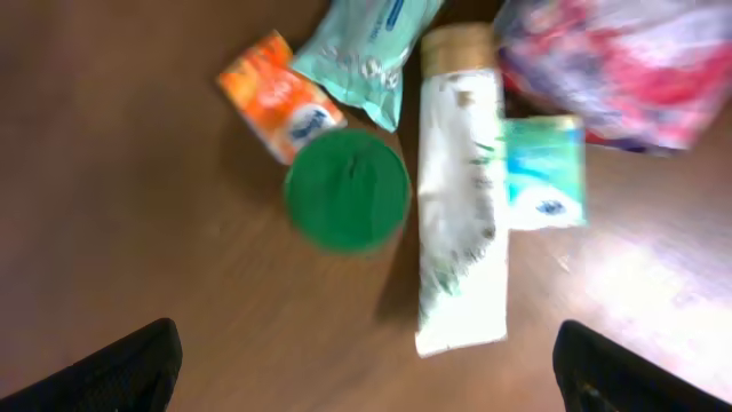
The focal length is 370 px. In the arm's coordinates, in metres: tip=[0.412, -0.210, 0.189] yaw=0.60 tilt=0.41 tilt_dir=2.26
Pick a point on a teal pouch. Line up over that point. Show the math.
Teal pouch: pixel (366, 57)
Going straight down, the gripper lands at: (374, 243)
Error right in the image ≈ -0.005 m
Error up in the image ≈ 0.128 m
Image right, in the arm's axes = (cos(yaw), sin(yaw)) = (cos(0.60), sin(0.60)) = (0.825, 0.565)
Image up, in the arm's axes = (-sin(yaw), cos(yaw)) = (-0.565, 0.825)
Move = error right × image right + error up × image up = -0.005 × (0.825, 0.565) + 0.128 × (-0.565, 0.825) = (-0.076, 0.103) m
Target = tip + move = (0.412, -0.210) + (-0.076, 0.103) = (0.336, -0.107) m
Length of the move = √((-0.076)² + 0.103²) = 0.128 m
Already lined up (within 0.02 m)? 0.128 ≥ 0.02, so no
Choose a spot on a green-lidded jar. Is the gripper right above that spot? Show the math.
Green-lidded jar: pixel (345, 189)
Going straight down, the gripper lands at: (374, 243)
Error right in the image ≈ -0.015 m
Error up in the image ≈ 0.040 m
Image right, in the arm's axes = (cos(yaw), sin(yaw)) = (cos(0.60), sin(0.60)) = (0.825, 0.565)
Image up, in the arm's axes = (-sin(yaw), cos(yaw)) = (-0.565, 0.825)
Move = error right × image right + error up × image up = -0.015 × (0.825, 0.565) + 0.040 × (-0.565, 0.825) = (-0.035, 0.025) m
Target = tip + move = (0.412, -0.210) + (-0.035, 0.025) = (0.377, -0.185) m
Length of the move = √((-0.035)² + 0.025²) = 0.043 m
Lined up (within 0.02 m)? 0.043 ≥ 0.02, so no
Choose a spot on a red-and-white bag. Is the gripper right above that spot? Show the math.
Red-and-white bag: pixel (618, 62)
Going straight down, the gripper lands at: (374, 243)
Error right in the image ≈ 0.148 m
Error up in the image ≈ 0.119 m
Image right, in the arm's axes = (cos(yaw), sin(yaw)) = (cos(0.60), sin(0.60)) = (0.825, 0.565)
Image up, in the arm's axes = (-sin(yaw), cos(yaw)) = (-0.565, 0.825)
Move = error right × image right + error up × image up = 0.148 × (0.825, 0.565) + 0.119 × (-0.565, 0.825) = (0.055, 0.182) m
Target = tip + move = (0.412, -0.210) + (0.055, 0.182) = (0.467, -0.028) m
Length of the move = √(0.055² + 0.182²) = 0.190 m
Lined up (within 0.02 m)? 0.190 ≥ 0.02, so no
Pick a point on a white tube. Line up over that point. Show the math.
White tube: pixel (460, 195)
Going straight down, the gripper lands at: (374, 243)
Error right in the image ≈ 0.060 m
Error up in the image ≈ 0.038 m
Image right, in the arm's axes = (cos(yaw), sin(yaw)) = (cos(0.60), sin(0.60)) = (0.825, 0.565)
Image up, in the arm's axes = (-sin(yaw), cos(yaw)) = (-0.565, 0.825)
Move = error right × image right + error up × image up = 0.060 × (0.825, 0.565) + 0.038 × (-0.565, 0.825) = (0.028, 0.065) m
Target = tip + move = (0.412, -0.210) + (0.028, 0.065) = (0.440, -0.145) m
Length of the move = √(0.028² + 0.065²) = 0.071 m
Already lined up (within 0.02 m)? 0.071 ≥ 0.02, so no
